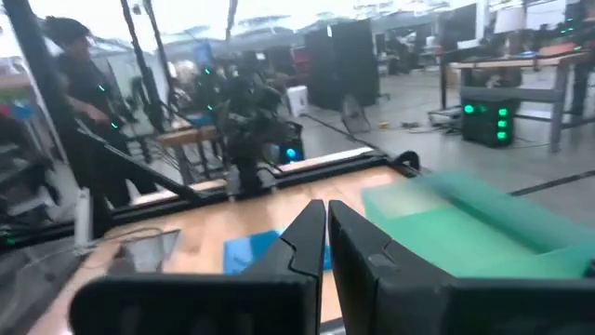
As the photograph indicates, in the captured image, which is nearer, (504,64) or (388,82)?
(504,64)

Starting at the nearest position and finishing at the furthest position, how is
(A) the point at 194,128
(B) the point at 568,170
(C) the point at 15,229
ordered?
(C) the point at 15,229 → (A) the point at 194,128 → (B) the point at 568,170

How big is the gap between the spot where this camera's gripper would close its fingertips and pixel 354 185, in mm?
625

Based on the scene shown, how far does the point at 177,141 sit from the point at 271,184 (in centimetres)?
133.6

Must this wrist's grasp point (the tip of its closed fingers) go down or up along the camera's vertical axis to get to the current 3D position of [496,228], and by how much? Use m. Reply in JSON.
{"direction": "down", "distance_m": 0.079}

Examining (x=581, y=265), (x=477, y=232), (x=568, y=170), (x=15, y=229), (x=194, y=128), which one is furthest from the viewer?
(x=568, y=170)

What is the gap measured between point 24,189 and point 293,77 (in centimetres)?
409.9

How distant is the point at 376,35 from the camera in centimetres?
498.7

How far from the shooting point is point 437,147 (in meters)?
3.504

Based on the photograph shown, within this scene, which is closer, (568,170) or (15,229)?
(15,229)

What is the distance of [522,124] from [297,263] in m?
4.254

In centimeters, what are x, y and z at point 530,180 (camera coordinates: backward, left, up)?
(-241.0, -191.3, -11.4)

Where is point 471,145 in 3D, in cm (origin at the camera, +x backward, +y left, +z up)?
(-338.7, -200.7, 23.4)

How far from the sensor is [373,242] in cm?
7.2

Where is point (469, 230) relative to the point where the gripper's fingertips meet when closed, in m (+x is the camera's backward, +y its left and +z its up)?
(-0.366, -0.267, -0.084)

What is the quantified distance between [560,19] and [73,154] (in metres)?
4.405

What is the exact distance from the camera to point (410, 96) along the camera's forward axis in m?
5.278

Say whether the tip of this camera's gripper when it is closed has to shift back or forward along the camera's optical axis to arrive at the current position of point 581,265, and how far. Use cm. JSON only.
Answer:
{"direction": "forward", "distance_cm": 22.5}

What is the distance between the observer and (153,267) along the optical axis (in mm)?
523

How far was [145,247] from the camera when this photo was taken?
0.597m

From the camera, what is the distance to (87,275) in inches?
21.01

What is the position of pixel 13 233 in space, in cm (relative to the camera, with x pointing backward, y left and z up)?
(-70.3, 67.2, -15.9)

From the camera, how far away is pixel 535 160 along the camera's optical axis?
275.3 centimetres

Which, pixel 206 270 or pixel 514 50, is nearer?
pixel 206 270

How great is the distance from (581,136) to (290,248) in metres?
4.289

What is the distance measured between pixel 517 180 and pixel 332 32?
12.224 feet

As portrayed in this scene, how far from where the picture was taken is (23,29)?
0.576m
